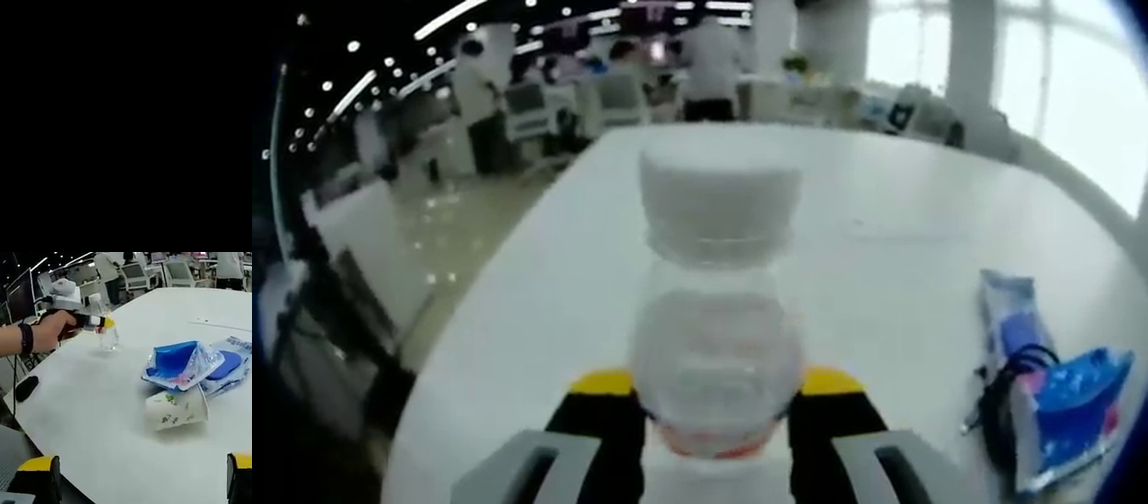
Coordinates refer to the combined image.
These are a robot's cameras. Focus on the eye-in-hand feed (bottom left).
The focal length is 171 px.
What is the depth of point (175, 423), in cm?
23.5
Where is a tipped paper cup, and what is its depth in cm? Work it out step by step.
Pixel: (176, 409)
Edge pixels: (145, 414), (207, 402)
Size in pixels = √((207 - 145)² + (414 - 402)²) = 63 px
Actual size ≈ 8.7 cm
Depth = focal length · actual size / size in pixels = 171 · 8.7 / 63 = 23.6 cm
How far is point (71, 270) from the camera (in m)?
4.12
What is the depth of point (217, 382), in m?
0.30
